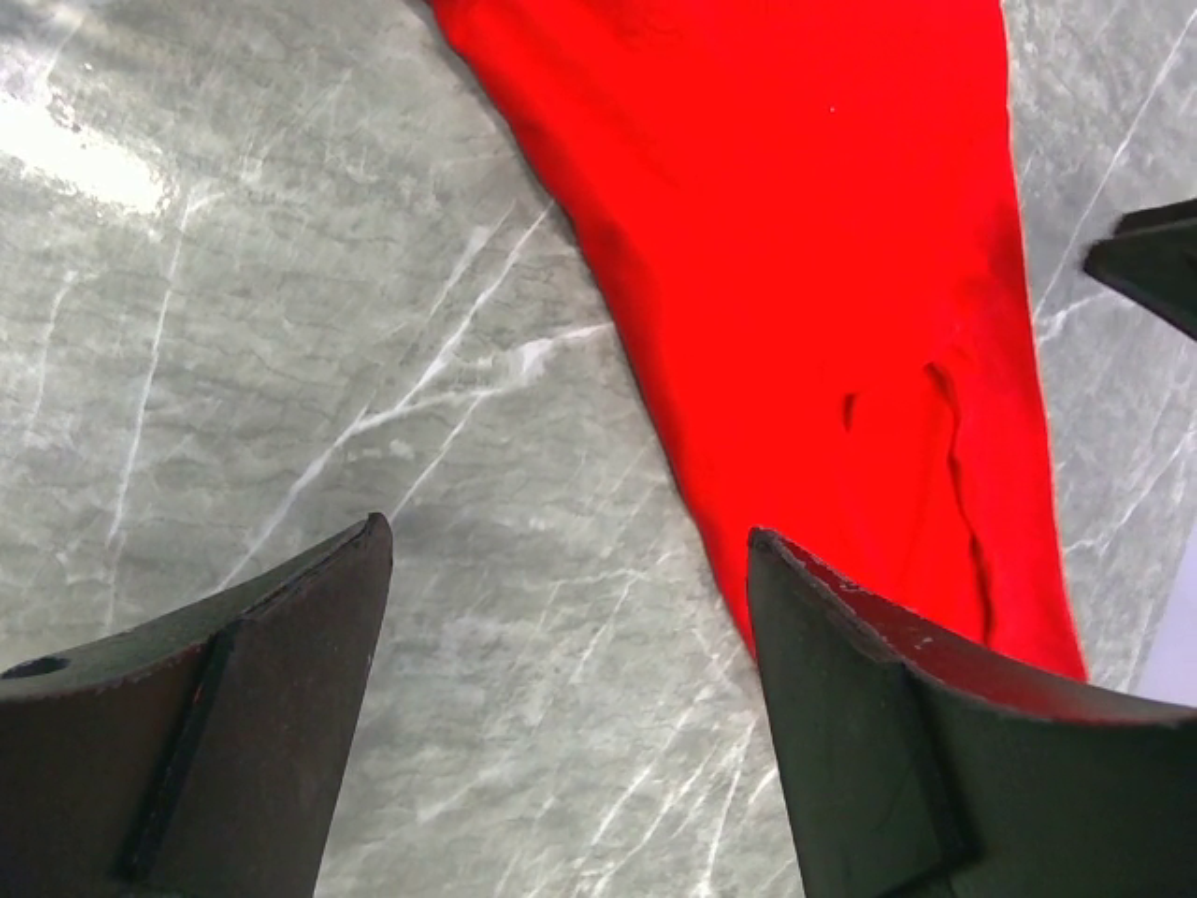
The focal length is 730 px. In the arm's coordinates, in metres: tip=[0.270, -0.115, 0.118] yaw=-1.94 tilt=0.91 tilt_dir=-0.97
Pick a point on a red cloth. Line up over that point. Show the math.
Red cloth: at (778, 176)
Going straight down, the gripper lands at: (384, 461)
Error right in the image ≈ 0.159 m
Error up in the image ≈ 0.103 m
Image right, in the arm's axes = (cos(yaw), sin(yaw)) = (cos(-1.94), sin(-1.94)) = (-0.361, -0.933)
Image up, in the arm's axes = (-sin(yaw), cos(yaw)) = (0.933, -0.361)
Move = error right × image right + error up × image up = 0.159 × (-0.361, -0.933) + 0.103 × (0.933, -0.361) = (0.039, -0.186) m
Target = tip + move = (0.270, -0.115) + (0.039, -0.186) = (0.309, -0.301) m
Distance to move = √(0.039² + (-0.186)²) = 0.190 m
Already lined up (within 0.02 m)? 0.190 ≥ 0.02, so no
